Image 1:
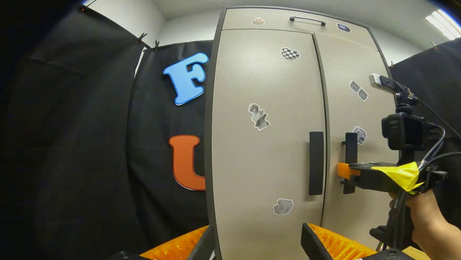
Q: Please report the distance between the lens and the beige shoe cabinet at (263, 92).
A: roughly 34.3 centimetres
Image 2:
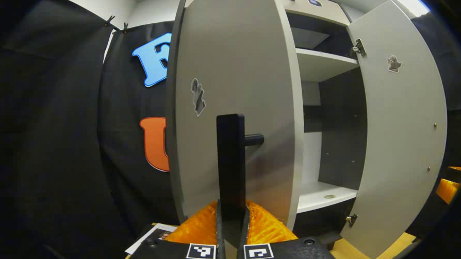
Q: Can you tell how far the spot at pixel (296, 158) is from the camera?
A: roughly 11.2 centimetres
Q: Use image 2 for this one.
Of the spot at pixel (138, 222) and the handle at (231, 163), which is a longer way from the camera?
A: the spot at pixel (138, 222)
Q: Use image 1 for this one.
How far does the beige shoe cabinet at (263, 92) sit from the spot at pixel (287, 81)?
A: roughly 6.3 centimetres
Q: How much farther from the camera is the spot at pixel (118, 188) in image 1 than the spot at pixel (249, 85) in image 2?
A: 46.7 centimetres
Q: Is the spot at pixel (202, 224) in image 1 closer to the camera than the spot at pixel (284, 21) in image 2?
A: no
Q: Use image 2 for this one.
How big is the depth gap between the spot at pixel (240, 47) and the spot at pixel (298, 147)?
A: roughly 3.4 centimetres
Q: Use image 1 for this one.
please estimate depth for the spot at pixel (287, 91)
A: roughly 33.8 centimetres
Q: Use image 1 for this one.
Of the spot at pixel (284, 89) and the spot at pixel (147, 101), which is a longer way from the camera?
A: the spot at pixel (147, 101)
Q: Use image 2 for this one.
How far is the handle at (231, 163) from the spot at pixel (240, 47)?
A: roughly 12.6 centimetres
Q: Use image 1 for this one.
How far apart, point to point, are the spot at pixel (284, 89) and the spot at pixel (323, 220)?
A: roughly 34.5 centimetres
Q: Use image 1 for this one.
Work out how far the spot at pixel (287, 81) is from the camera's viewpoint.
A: roughly 34.2 centimetres
